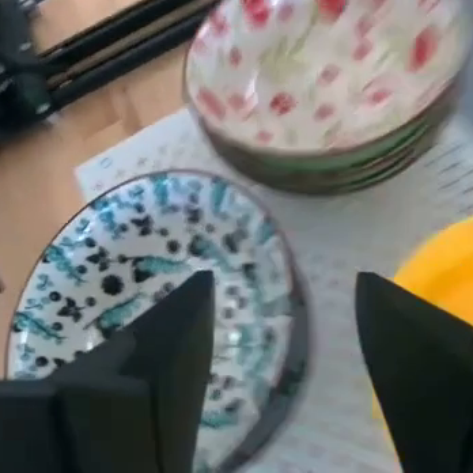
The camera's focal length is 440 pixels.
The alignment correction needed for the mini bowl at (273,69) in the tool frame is 0.8 centimeters right and 5.3 centimeters up.
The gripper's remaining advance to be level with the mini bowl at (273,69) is 16.6 centimeters.
